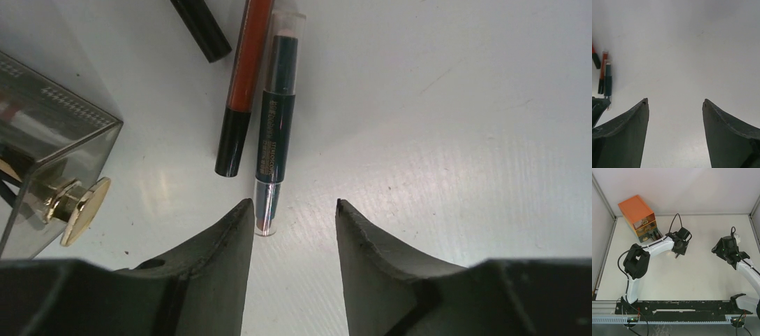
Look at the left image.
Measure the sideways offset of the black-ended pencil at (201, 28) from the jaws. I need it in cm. 4.3 cm left
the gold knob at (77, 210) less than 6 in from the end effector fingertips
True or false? true
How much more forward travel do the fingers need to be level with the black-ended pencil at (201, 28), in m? roughly 0.056 m
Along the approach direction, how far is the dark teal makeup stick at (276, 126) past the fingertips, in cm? roughly 3.2 cm
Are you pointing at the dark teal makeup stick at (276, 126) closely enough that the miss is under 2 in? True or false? true
